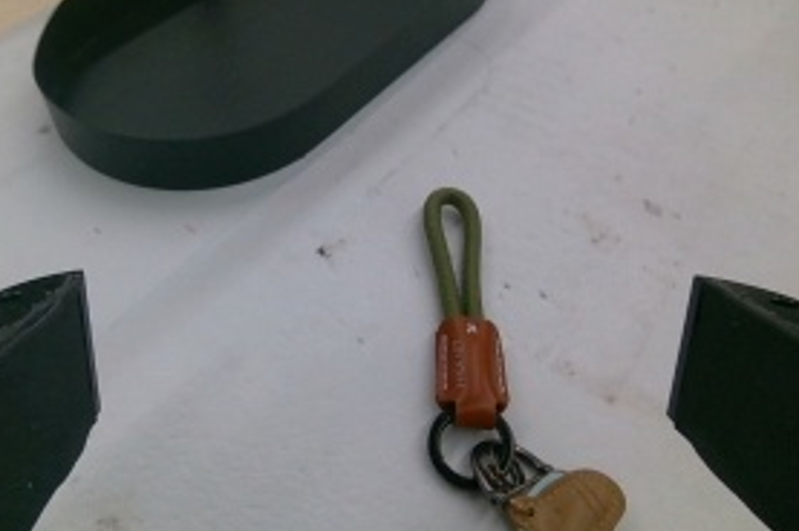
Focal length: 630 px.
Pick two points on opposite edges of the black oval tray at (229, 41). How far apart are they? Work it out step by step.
Physical size ~ 19.2 cm
Edge pixels: (36, 53), (422, 53)
Size in pixels = 422 - 36 = 386 px
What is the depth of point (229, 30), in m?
0.356
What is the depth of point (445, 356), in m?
0.216
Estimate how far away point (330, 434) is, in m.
0.212
